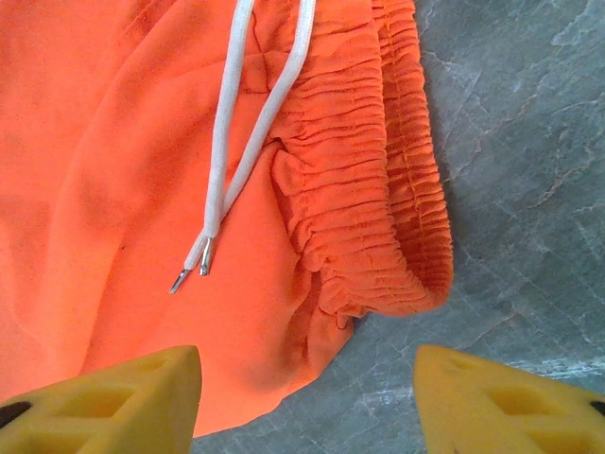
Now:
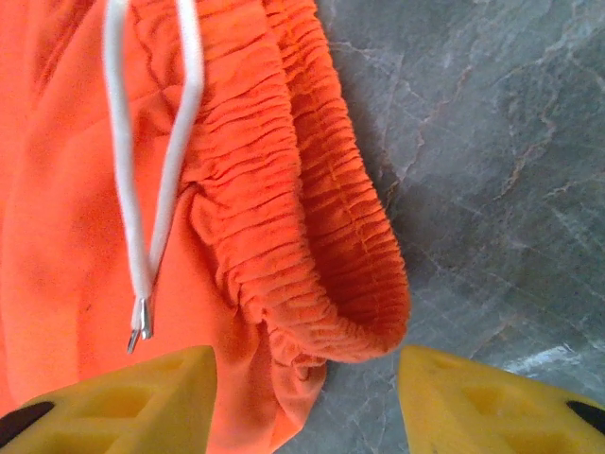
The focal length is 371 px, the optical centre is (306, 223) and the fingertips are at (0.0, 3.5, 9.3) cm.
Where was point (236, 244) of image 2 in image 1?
[317, 197]
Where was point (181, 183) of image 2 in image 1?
[268, 138]
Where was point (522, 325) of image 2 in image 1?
[529, 315]
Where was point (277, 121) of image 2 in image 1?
[370, 99]
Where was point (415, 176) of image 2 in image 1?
[466, 176]
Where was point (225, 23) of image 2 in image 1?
[335, 5]
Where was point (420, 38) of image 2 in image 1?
[498, 63]
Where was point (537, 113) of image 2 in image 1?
[582, 143]
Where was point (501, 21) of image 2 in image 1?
[570, 63]
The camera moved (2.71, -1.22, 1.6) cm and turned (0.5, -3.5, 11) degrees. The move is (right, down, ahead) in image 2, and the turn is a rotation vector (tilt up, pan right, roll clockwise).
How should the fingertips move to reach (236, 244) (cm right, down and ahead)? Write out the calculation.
Match in image 1: (317, 197)
Lens distortion: small
Corrected for the turn = (317, 197) rotated by (-0.5, 3.5, -11) degrees = (335, 196)
Parallax in x = 335 - 236 = 99 px
Pixels from centre = 335 - 306 = 29 px
Depth = (focal length · move right - pixels from centre · move ahead) / parallax = (371 · 2.71 - 29 · 1.6) / 99 = (1005.41 - 46.4) / 99 = 959.01 / 99 = 9.7 cm
Right of the camera = (x - centre x) · depth / focal length = (236 - 306) · 9.7 / 371 = -1.8 cm
Down from the camera = (y - centre y) · depth / focal length = (244 - 223) · 9.7 / 371 = 0.5 cm
Offset = (right, down, depth) - fingertips = (-1.8, 0.5, 9.7) - (0.0, 3.5, 9.3) = (-1.8, -3.0, 0.4) cm
Is that point where the fingertips would close? no
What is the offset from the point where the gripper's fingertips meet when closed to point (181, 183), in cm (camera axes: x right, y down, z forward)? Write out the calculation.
Match in image 1: (268, 138)
Lens distortion: small
Corrected for the turn = (268, 138) rotated by (-0.5, 3.5, -11) degrees = (276, 148)
Parallax in x = 276 - 181 = 95 px
Pixels from centre = 276 - 306 = -30 px
Depth = (focal length · move right - pixels from centre · move ahead) / parallax = (371 · 2.71 - (-30) · 1.6) / 95 = (1005.41 - (-48)) / 95 = 1053.41 / 95 = 11.1 cm
Right of the camera = (x - centre x) · depth / focal length = (181 - 306) · 11.1 / 371 = -3.7 cm
Down from the camera = (y - centre y) · depth / focal length = (183 - 223) · 11.1 / 371 = -1.2 cm
Offset = (right, down, depth) - fingertips = (-3.7, -1.2, 11.1) - (0.0, 3.5, 9.3) = (-3.7, -4.7, 1.8) cm
Is that point where the fingertips would close? no
